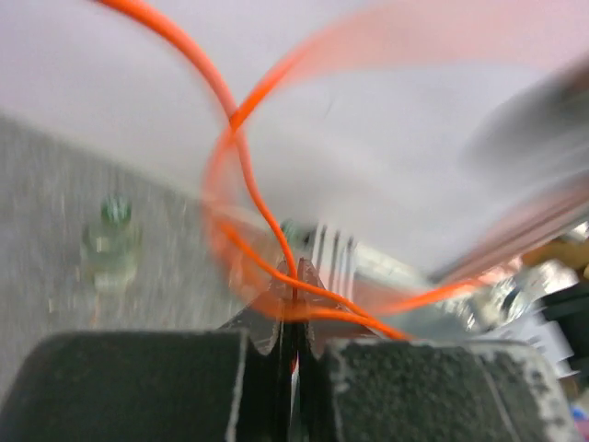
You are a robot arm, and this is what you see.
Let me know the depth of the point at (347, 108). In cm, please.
About 48.4 centimeters from the camera.
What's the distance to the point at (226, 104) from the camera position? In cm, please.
The depth is 50.8 centimeters.
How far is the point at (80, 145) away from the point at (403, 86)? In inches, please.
Roughly 19.3 inches in a straight line.
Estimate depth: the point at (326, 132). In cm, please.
The depth is 52.1 centimeters.
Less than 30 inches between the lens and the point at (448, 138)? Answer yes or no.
Yes
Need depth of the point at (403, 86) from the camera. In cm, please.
It's about 44.9 centimeters away.
